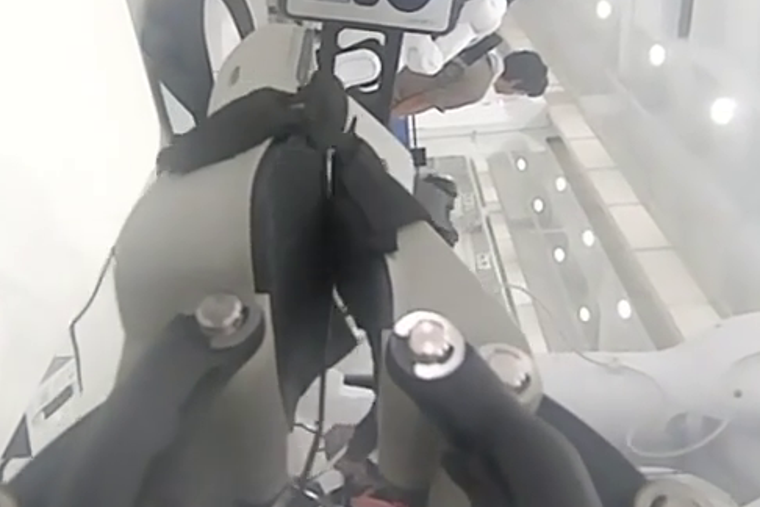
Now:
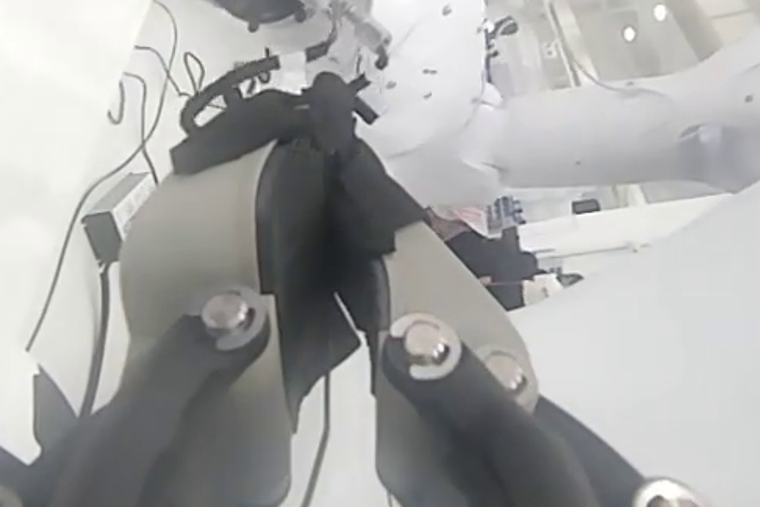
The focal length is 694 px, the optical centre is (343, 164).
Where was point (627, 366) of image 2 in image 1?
out of view
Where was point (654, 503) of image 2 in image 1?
on the gripper
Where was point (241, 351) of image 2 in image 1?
on the gripper
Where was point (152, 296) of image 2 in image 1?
on the gripper
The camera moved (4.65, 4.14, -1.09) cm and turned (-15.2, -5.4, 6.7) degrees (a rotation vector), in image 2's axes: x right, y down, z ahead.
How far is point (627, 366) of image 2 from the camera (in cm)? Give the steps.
Match in image 1: out of view, so can't triangulate
Estimated depth ~ 38.0 cm
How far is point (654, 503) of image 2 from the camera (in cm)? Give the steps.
Match in image 1: it moves with the camera, so can't triangulate
Estimated depth ~ 7.4 cm
